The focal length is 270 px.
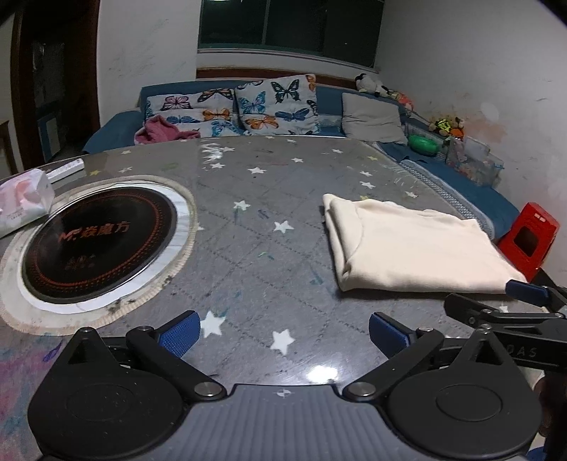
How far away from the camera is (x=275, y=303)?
0.223 m

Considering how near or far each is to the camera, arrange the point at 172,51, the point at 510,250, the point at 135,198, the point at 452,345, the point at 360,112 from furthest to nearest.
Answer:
the point at 360,112, the point at 172,51, the point at 510,250, the point at 135,198, the point at 452,345

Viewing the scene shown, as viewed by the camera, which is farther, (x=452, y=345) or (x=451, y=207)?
(x=451, y=207)

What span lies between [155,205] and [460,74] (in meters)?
2.463

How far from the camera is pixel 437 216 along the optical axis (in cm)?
33.4

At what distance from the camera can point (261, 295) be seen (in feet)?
0.747

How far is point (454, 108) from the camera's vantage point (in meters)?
1.667

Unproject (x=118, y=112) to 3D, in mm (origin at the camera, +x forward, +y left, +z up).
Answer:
(1454, 1225, 1008)

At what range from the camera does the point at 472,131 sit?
5.163 feet

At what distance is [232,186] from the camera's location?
37.7cm

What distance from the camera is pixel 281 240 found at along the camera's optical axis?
0.948 feet

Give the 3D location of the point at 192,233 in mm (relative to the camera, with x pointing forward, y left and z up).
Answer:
(286, 105, 18)

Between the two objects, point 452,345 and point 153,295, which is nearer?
point 452,345

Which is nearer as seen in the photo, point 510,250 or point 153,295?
point 153,295

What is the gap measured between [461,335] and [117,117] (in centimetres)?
179.0

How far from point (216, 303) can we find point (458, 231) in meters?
0.328

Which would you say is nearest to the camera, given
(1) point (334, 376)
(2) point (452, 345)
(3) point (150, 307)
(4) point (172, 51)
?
(2) point (452, 345)

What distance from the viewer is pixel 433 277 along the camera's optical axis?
9.14 inches

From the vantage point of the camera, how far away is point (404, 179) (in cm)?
48.8

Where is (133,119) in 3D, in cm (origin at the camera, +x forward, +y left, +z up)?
(122.0, 89.4, 76.6)

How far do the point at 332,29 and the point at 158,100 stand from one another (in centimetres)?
203.0

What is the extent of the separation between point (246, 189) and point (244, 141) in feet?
0.771

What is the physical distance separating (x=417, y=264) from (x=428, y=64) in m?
2.621
